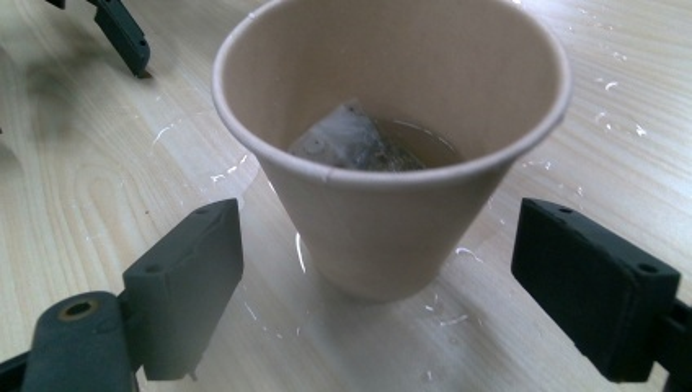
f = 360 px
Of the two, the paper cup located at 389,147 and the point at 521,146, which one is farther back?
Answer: That's the paper cup located at 389,147.
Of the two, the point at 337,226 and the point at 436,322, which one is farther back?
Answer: That's the point at 436,322.
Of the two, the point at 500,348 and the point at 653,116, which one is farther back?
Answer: That's the point at 653,116.
